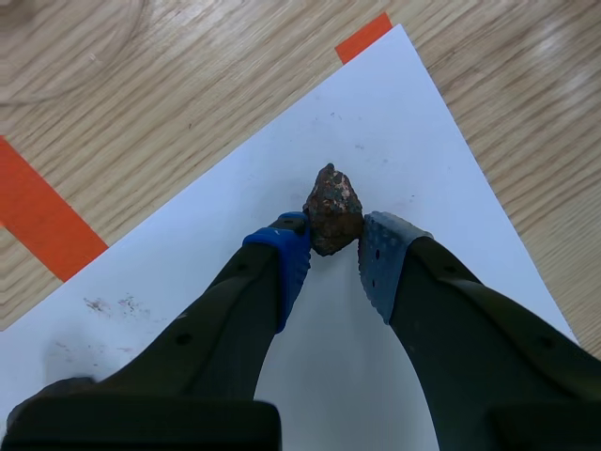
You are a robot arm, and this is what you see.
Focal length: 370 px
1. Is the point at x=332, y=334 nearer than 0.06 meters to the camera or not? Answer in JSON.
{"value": false}
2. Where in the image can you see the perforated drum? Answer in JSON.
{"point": null}
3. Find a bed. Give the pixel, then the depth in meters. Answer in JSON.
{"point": null, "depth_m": null}
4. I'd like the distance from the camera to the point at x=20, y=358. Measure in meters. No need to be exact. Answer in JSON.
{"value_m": 0.12}
